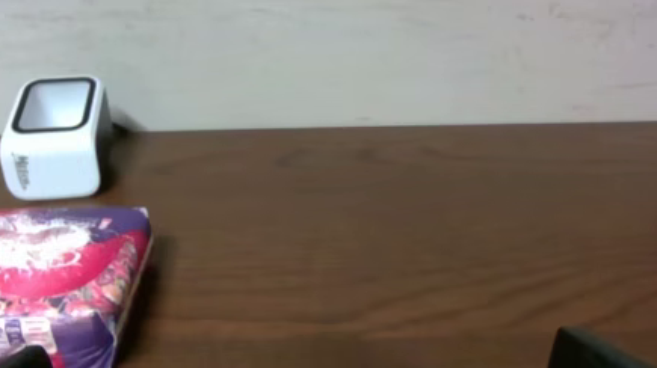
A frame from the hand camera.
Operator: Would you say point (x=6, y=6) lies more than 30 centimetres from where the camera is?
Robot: Yes.
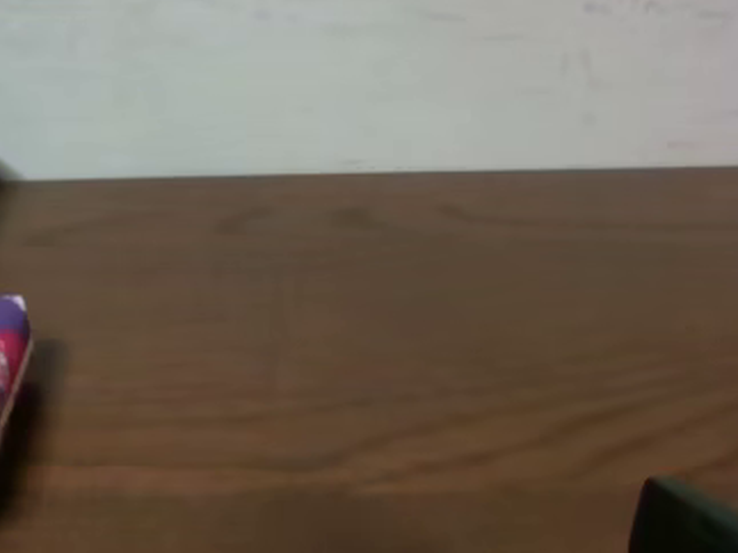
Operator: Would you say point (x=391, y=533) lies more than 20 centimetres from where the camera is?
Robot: Yes.
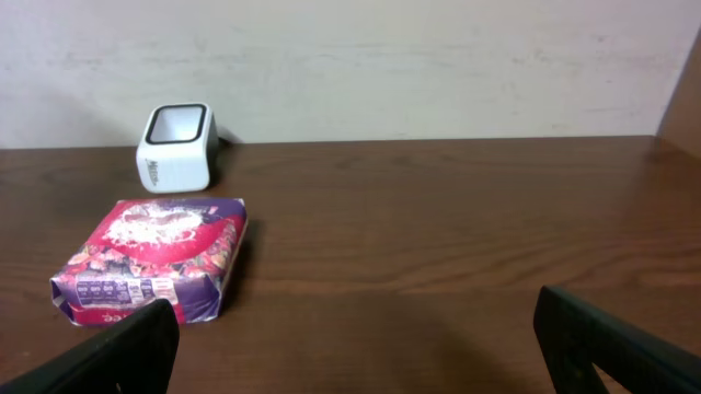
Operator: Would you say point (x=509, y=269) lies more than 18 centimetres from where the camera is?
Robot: Yes.
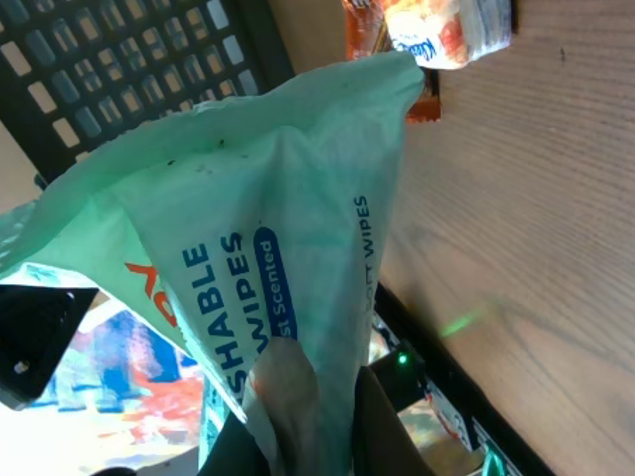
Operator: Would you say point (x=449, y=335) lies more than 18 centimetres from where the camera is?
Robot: Yes.
